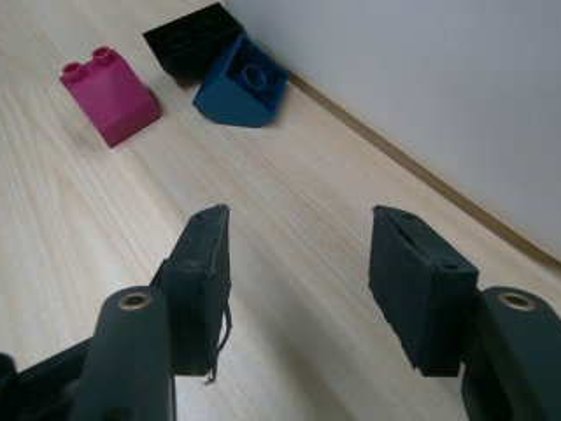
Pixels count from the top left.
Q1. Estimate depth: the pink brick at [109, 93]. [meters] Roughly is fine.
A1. Estimated at 0.18 m.

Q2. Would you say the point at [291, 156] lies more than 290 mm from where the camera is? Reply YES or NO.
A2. NO

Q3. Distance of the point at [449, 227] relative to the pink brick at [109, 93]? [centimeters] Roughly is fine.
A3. approx 17 cm

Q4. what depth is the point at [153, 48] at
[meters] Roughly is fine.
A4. Maybe 0.20 m.

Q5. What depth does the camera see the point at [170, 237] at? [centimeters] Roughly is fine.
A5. It's about 16 cm away.

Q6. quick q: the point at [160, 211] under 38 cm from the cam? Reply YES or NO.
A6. YES

